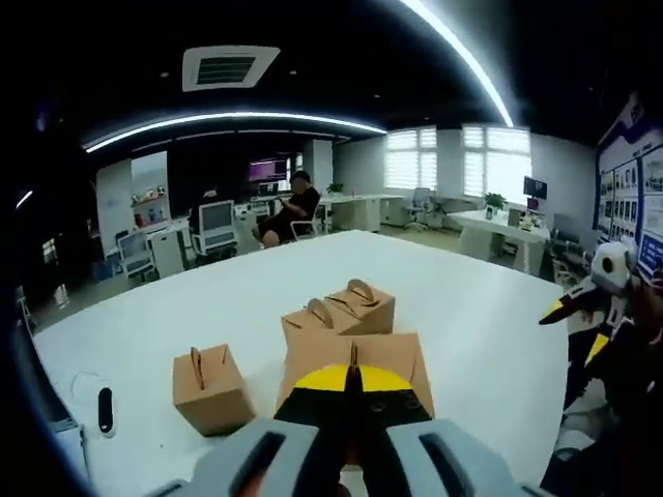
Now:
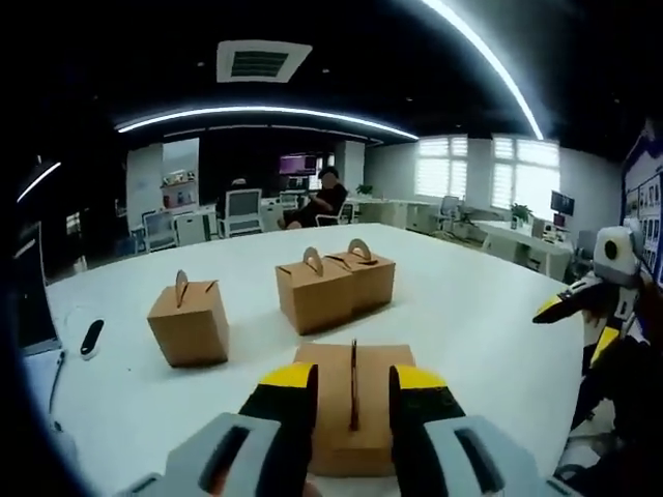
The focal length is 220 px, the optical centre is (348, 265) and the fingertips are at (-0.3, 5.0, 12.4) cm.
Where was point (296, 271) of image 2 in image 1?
[306, 325]
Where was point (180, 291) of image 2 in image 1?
[197, 367]
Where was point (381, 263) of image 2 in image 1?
[383, 301]
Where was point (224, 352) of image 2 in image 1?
[251, 411]
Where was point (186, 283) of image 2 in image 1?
[199, 354]
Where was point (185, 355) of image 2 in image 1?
[216, 425]
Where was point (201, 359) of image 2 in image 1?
[230, 424]
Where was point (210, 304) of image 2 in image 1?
[234, 381]
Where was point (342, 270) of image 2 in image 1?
[349, 317]
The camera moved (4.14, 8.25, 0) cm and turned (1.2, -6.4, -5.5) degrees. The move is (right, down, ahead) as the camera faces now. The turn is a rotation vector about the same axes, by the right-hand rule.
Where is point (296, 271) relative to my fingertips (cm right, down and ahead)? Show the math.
In image 1: (306, 325)
Lens distortion: small
Corrected for the turn = (306, 325) rotated by (-1.2, 6.4, 5.5) degrees = (325, 326)
Disparity in y = 326 − 271 = 55 px
Pixels from centre = 326 − 265 = 61 px
Depth = (focal length × move down − pixels from centre × move ahead) ÷ disparity = (220 × 8.25 − 61 × 0) ÷ 55 = (1815 − 0) ÷ 55 = 1815 ÷ 55 = 33.0 cm
Right of the camera = (x − centre x) × depth ÷ focal length = (296 − 348) × 33.0 ÷ 220 = -7.8 cm
Down from the camera = (y − centre y) × depth ÷ focal length = (271 − 265) × 33.0 ÷ 220 = 0.9 cm
From the fingertips = (right, down, depth) − fingertips = (-7.8, 0.9, 33.0) − (-0.3, 5.0, 12.4) = (-7.5, -4.1, 20.6) cm
If I closed now, would that point be between the fingertips? no
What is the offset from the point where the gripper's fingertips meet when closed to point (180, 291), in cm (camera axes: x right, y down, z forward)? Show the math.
In image 1: (197, 367)
Lens distortion: too large to triangulate
Depth by eye ≈ 22.4 cm
Right of the camera ≈ -21.9 cm
Down from the camera ≈ 3.3 cm
From the fingertips = (right, down, depth) − fingertips = (-21.9, 3.3, 22.4) − (-0.3, 5.0, 12.4) = (-21.6, -1.7, 10.0) cm
If I closed now, would that point be between the fingertips? no
